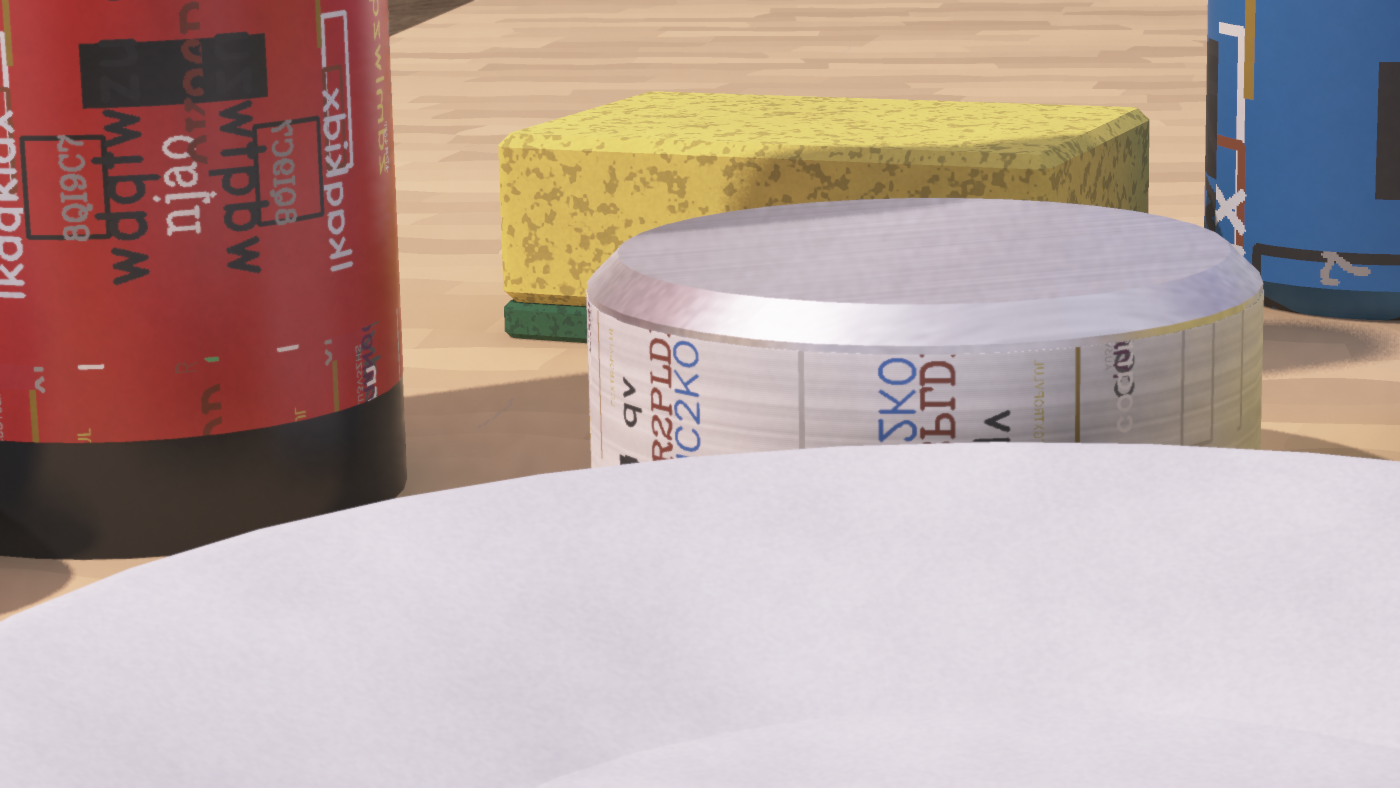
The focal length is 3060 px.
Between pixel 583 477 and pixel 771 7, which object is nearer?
pixel 583 477

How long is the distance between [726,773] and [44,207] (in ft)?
0.428

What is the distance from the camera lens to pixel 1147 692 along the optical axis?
30.5cm

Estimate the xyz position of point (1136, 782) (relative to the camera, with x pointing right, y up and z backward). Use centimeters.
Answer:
(4.0, -3.6, -28.3)

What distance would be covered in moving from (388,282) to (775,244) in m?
0.052

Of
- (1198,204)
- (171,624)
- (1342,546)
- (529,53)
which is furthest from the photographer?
(529,53)

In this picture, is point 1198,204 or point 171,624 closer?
point 171,624

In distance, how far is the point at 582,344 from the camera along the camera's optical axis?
503 millimetres

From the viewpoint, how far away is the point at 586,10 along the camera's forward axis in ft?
3.481

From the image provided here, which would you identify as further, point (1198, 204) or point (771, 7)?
point (771, 7)

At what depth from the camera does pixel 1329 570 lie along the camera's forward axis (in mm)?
316

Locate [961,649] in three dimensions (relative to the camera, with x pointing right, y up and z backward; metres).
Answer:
(0.027, -0.026, -0.313)

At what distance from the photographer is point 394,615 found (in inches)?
11.96

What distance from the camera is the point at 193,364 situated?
377 millimetres

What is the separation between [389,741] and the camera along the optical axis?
0.935 ft

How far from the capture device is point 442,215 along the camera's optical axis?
2.084 ft

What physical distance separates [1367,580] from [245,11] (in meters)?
0.152

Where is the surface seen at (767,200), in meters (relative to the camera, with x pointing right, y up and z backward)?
(0.011, 0.031, -0.485)

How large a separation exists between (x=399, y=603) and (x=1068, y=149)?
0.665ft

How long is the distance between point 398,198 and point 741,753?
0.380 metres

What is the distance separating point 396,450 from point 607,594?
0.098 meters

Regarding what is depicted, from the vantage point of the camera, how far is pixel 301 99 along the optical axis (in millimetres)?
379

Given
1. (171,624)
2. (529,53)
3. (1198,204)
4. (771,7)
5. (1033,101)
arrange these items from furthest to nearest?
1. (771,7)
2. (529,53)
3. (1033,101)
4. (1198,204)
5. (171,624)
